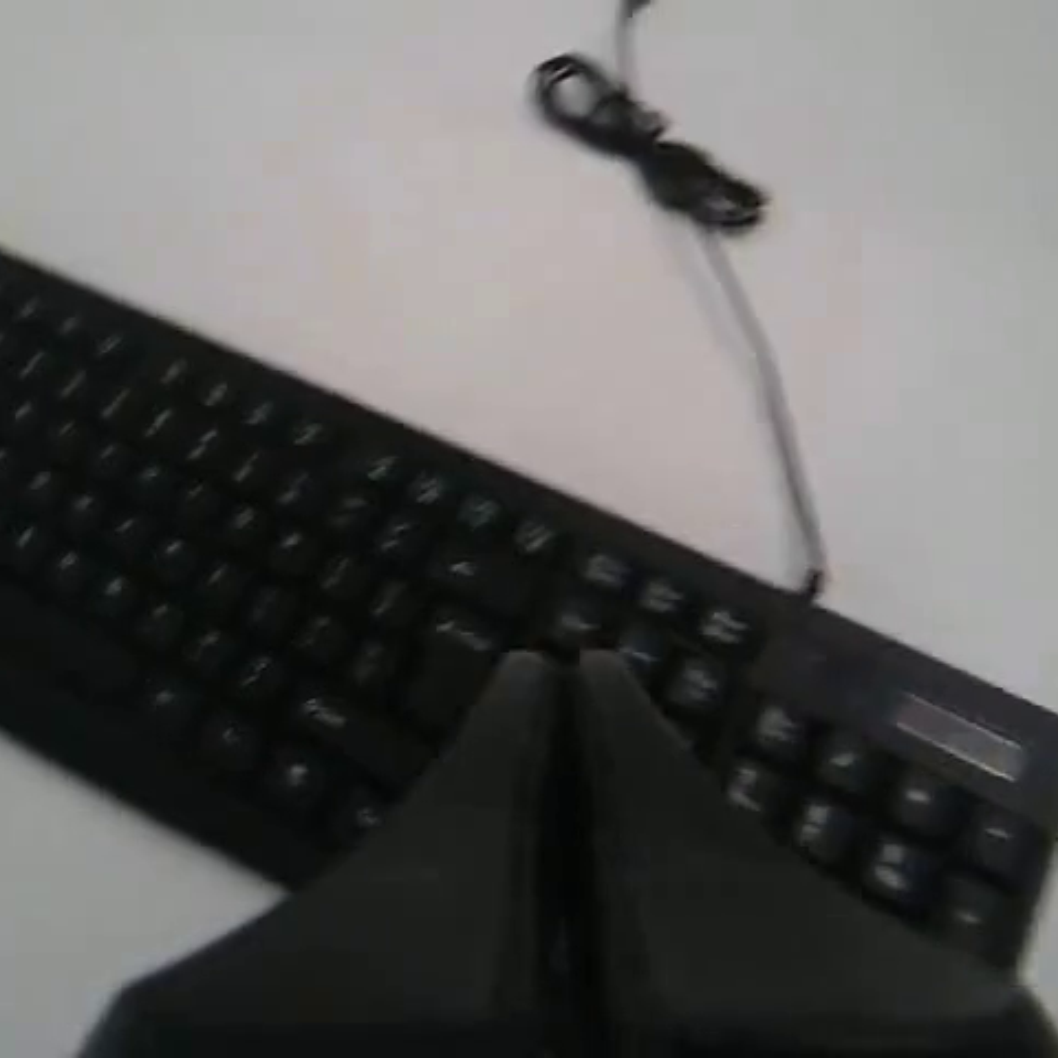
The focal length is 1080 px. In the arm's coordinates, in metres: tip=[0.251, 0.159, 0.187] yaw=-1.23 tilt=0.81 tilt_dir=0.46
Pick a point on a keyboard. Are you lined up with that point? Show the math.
Keyboard: pixel (223, 589)
Going straight down, the gripper lands at: (619, 916)
Offset right in the picture: about -0.119 m
Offset up in the picture: about 0.092 m
Picture right, in the arm's axes = (cos(yaw), sin(yaw)) = (cos(-1.23), sin(-1.23)) = (0.334, -0.942)
Picture up, in the arm's axes = (-sin(yaw), cos(yaw)) = (0.942, 0.334)
Move = offset right * picture right + offset up * picture up = -0.119 * (0.334, -0.942) + 0.092 * (0.942, 0.334) = (0.047, 0.143) m
New position = tip + move = (0.251, 0.159) + (0.047, 0.143) = (0.298, 0.302) m
Distance to move = sqrt(0.047^2 + 0.143^2) = 0.151 m
Lined up (within 0.02 m)? 0.151 >= 0.02, so no
